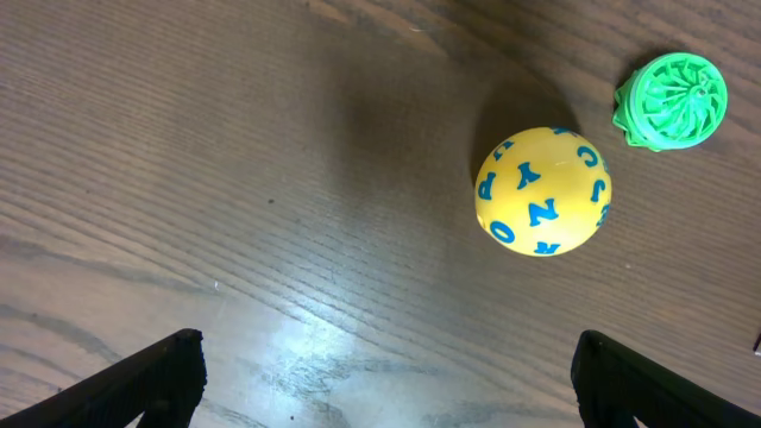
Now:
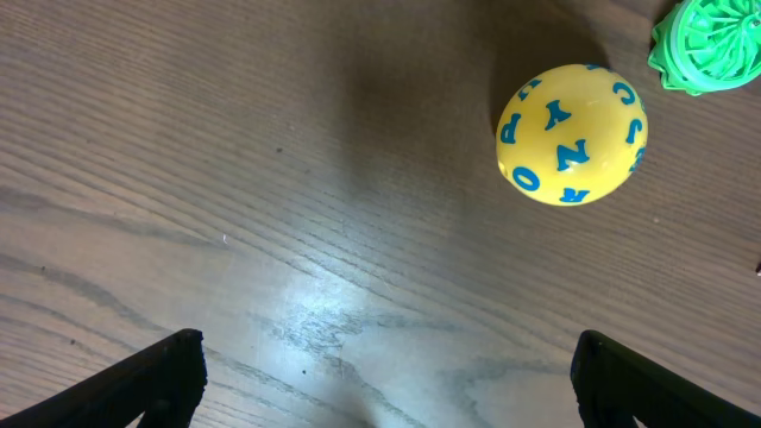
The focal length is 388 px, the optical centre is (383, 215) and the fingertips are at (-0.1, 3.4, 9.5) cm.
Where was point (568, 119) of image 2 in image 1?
[537, 180]
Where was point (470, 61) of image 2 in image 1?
[450, 119]
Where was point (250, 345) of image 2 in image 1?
[238, 391]
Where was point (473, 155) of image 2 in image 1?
[455, 205]
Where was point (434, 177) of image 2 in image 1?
[418, 227]
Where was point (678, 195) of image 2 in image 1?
[646, 242]
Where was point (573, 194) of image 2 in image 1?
[546, 247]
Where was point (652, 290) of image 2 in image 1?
[627, 334]
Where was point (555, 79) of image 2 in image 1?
[526, 141]
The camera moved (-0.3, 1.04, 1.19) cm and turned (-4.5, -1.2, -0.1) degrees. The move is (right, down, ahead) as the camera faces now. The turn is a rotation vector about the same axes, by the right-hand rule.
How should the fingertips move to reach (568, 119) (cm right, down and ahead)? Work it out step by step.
In image 1: (537, 180)
Lens distortion: small
With the camera's turn undone = (537, 180) rotated by (4.5, 1.2, 0.1) degrees = (548, 149)
Disparity in y = 149 − 119 = 30 px
Pixels from centre = 149 − 215 = -66 px
Depth = (focal length × move down − pixels from centre × move ahead) / disparity = (388 × 1.04 − (-66) × 1.19) / 30 = (403.52 − (-78.54)) / 30 = 482.06 / 30 = 16.1 cm
Right of the camera = (x − centre x) × depth / focal length = (568 − 383) × 16.1 / 388 = 7.7 cm
Down from the camera = (y − centre y) × depth / focal length = (119 − 215) × 16.1 / 388 = -4.0 cm
From the fingertips = (right, down, depth) − fingertips = (7.7, -4.0, 16.1) − (-0.1, 3.4, 9.5) = (7.8, -7.4, 6.6) cm
Between the fingers? no
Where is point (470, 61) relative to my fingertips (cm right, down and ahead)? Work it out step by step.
In image 1: (450, 119)
Lens distortion: small
With the camera's turn undone = (450, 119) rotated by (4.5, 1.2, 0.1) degrees = (460, 86)
Disparity in y = 86 − 61 = 25 px
Pixels from centre = 86 − 215 = -129 px
Depth = (focal length × move down − pixels from centre × move ahead) / disparity = (388 × 1.04 − (-129) × 1.19) / 25 = (403.52 − (-153.51)) / 25 = 557.03 / 25 = 22.3 cm
Right of the camera = (x − centre x) × depth / focal length = (470 − 383) × 22.3 / 388 = 5.0 cm
Down from the camera = (y − centre y) × depth / focal length = (61 − 215) × 22.3 / 388 = -8.9 cm
From the fingertips = (right, down, depth) − fingertips = (5.0, -8.9, 22.3) − (-0.1, 3.4, 9.5) = (5.1, -12.3, 12.8) cm
Between the fingers? no
